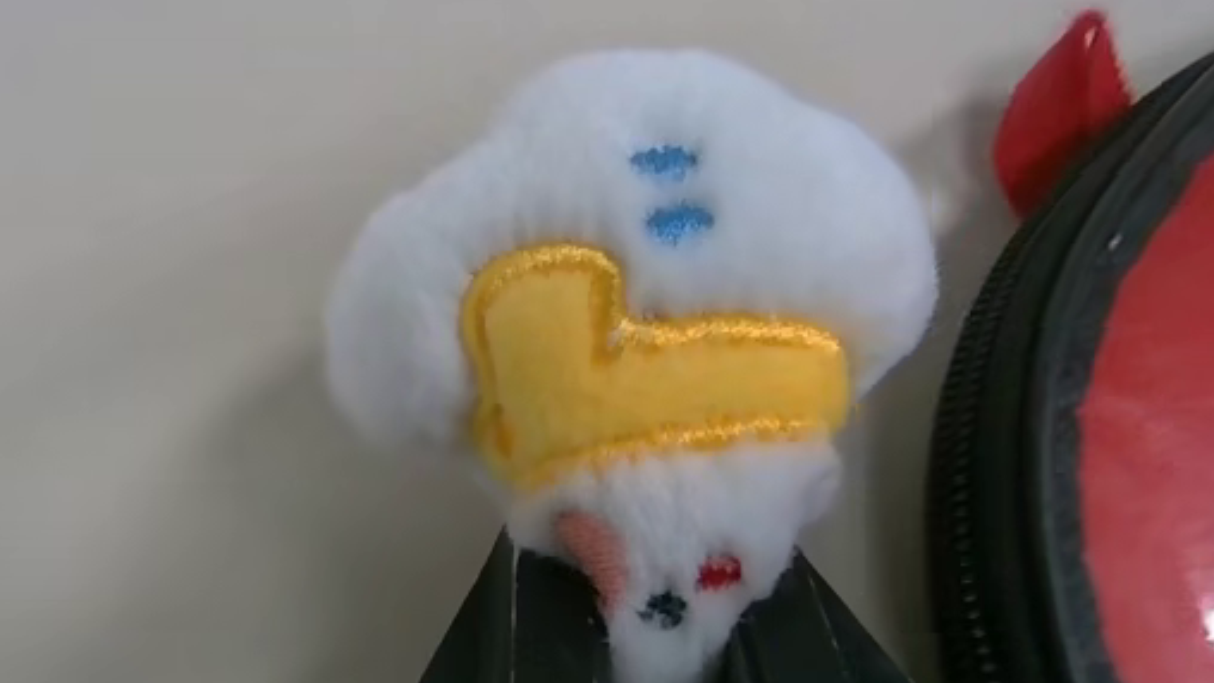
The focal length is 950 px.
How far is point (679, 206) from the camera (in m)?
0.073
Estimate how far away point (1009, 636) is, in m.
0.091
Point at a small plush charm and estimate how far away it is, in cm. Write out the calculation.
Location: (641, 299)
Endpoints: (360, 240), (830, 496)
Apparent size = sqrt((830 - 360)^2 + (496 - 240)^2) = 535 px
Actual size: about 4.3 cm
Distance = focal length * actual size / apparent size = 950 * 4.3 / 535 = 7.6 cm
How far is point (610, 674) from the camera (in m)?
0.066
